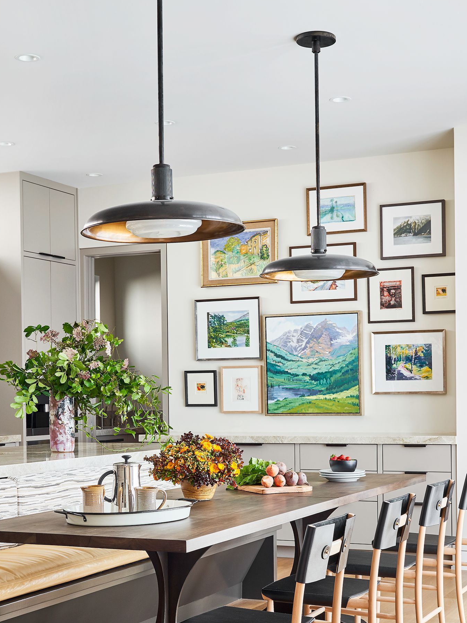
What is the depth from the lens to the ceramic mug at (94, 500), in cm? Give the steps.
Edge pixels: (93, 484), (93, 512)
Physical span across the view: about 9.4 cm
Span in pixels = 512 - 484 = 28 px
Focal length: about 900 px
Distance = focal length * physical span / span in pixels = 900 * 9.4 / 28 = 302.1 cm
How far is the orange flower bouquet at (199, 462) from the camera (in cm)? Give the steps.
Edge pixels: (144, 459), (242, 460)
Physical span across the view: about 37.4 cm
Span in pixels = sqrt((242 - 144)^2 + (460 - 459)^2) = 98 px
Distance = focal length * physical span / span in pixels = 900 * 37.4 / 98 = 343.5 cm
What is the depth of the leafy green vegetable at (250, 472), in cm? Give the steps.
Edge pixels: (236, 483), (270, 462)
Physical span across the view: about 17.3 cm
Span in pixels = sqrt((270 - 236)^2 + (483 - 462)^2) = 40 px
Distance = focal length * physical span / span in pixels = 900 * 17.3 / 40 = 389.2 cm
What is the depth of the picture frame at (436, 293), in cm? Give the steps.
Edge pixels: (438, 273), (438, 312)
Physical span across the view: about 27.4 cm
Span in pixels = 312 - 273 = 39 px
Distance = focal length * physical span / span in pixels = 900 * 27.4 / 39 = 632.3 cm
